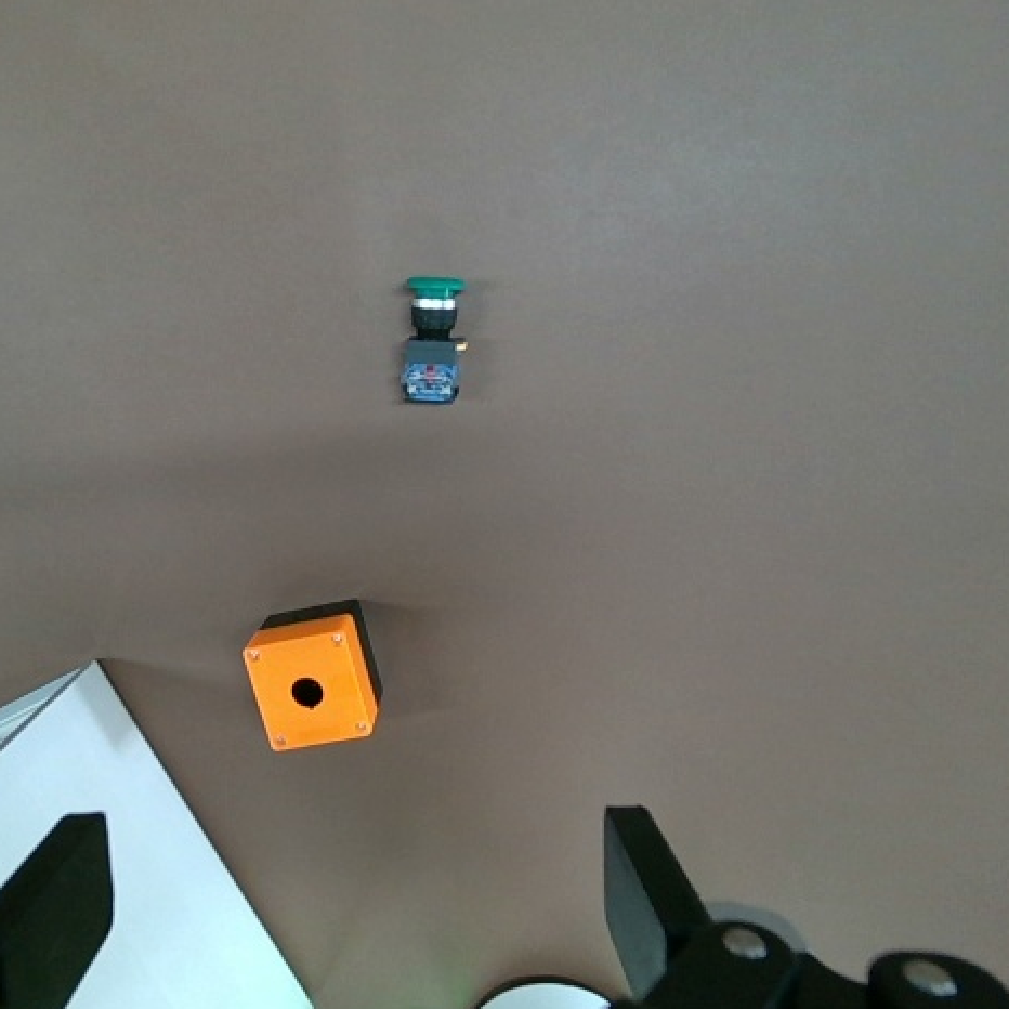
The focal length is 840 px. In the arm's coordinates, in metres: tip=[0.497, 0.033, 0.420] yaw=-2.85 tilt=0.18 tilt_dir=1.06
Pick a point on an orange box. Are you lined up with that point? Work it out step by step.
Orange box: at (310, 665)
Going straight down, the gripper lands at: (470, 459)
Offset right in the picture ≈ -0.102 m
Offset up in the picture ≈ -0.127 m
Picture right, in the arm's axes = (cos(yaw), sin(yaw)) = (cos(-2.85), sin(-2.85)) = (-0.958, -0.287)
Picture up, in the arm's axes = (-sin(yaw), cos(yaw)) = (0.287, -0.958)
Move = offset right × picture right + offset up × picture up = -0.102 × (-0.958, -0.287) + (-0.127) × (0.287, -0.958) = (0.061, 0.151) m
Goal = tip + move = (0.497, 0.033) + (0.061, 0.151) = (0.558, 0.184) m
Length of the move = √(0.061² + 0.151²) = 0.163 m
Lined up (within 0.02 m)? 0.163 ≥ 0.02, so no
